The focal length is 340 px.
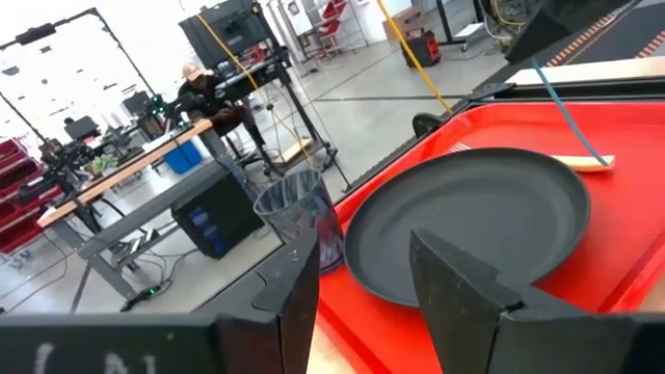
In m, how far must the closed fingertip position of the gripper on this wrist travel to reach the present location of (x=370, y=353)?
0.232

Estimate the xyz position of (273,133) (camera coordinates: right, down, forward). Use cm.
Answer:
(-68.0, -62.7, 373.8)

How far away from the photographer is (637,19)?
104.57 inches

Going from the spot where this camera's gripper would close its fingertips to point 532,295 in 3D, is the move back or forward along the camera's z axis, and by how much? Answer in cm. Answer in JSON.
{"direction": "back", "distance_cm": 4.6}

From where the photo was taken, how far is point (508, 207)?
0.367 metres

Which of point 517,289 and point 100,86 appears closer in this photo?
point 517,289

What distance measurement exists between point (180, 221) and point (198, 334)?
2634 mm

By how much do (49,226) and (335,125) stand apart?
2.843 metres

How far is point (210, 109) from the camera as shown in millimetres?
2956

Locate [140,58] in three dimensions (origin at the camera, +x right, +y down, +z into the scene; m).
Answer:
(-2.042, -1.380, 3.503)

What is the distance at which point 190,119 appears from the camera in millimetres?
2873

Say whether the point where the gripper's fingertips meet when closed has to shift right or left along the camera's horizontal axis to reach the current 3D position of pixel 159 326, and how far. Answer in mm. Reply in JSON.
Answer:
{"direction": "left", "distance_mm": 29}

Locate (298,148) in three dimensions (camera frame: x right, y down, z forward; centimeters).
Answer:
(-35.2, -40.5, 326.2)

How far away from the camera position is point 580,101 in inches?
18.79

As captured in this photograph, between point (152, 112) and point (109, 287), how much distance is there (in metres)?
1.617

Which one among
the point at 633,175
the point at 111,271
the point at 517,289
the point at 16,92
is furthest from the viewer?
the point at 16,92

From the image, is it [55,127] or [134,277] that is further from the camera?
[55,127]

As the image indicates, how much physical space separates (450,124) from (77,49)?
13.874 ft

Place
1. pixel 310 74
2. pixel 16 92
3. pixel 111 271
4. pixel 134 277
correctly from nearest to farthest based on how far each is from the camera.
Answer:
1. pixel 111 271
2. pixel 134 277
3. pixel 16 92
4. pixel 310 74

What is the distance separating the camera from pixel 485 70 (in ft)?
10.990

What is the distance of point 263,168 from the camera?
3.697m

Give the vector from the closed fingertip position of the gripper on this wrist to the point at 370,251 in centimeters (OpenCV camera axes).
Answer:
(3.2, 5.4, 29.0)

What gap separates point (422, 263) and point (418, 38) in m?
4.755

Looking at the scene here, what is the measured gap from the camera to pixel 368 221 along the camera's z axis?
0.438 meters

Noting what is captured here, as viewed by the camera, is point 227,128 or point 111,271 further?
point 227,128

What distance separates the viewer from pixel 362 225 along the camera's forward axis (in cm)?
43.3

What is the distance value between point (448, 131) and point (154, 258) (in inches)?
130.58
